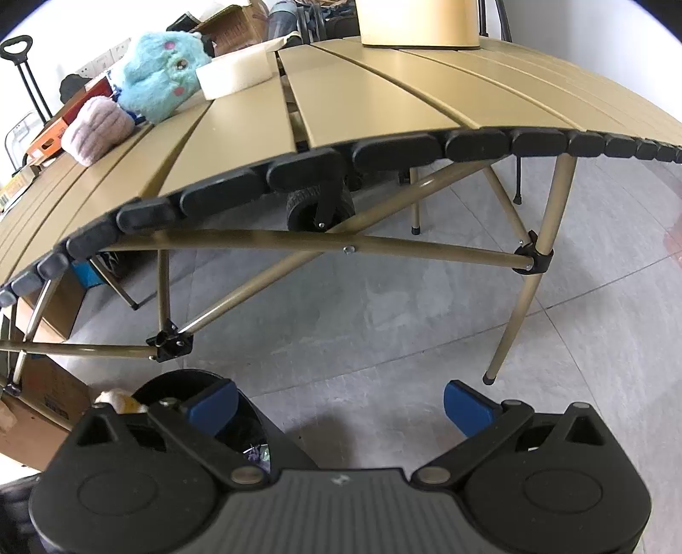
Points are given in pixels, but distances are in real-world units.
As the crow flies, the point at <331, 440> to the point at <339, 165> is 0.50 m.
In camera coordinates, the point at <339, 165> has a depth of 0.10 m.
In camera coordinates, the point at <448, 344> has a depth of 0.59 m.
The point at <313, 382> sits 0.59 m from the camera.
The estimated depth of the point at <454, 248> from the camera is 0.26 m.
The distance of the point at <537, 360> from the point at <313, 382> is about 0.44 m.
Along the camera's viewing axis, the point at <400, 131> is 0.09 m out.
